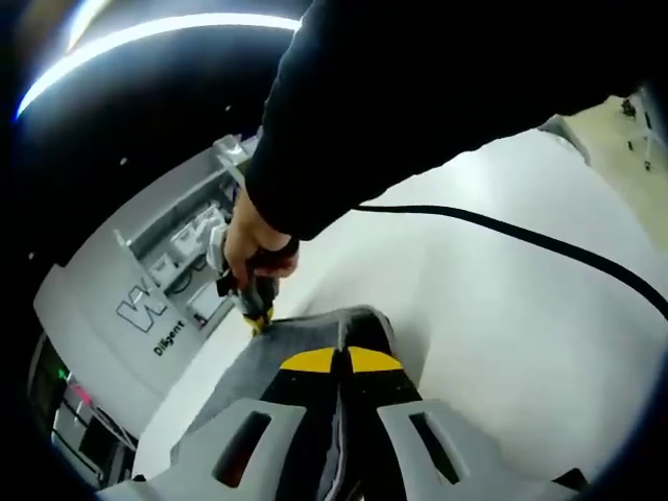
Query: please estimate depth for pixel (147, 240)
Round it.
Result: approx. 169 cm
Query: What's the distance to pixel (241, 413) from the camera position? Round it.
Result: approx. 5 cm
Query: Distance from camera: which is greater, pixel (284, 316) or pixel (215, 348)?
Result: pixel (215, 348)
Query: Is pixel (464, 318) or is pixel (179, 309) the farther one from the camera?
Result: pixel (179, 309)
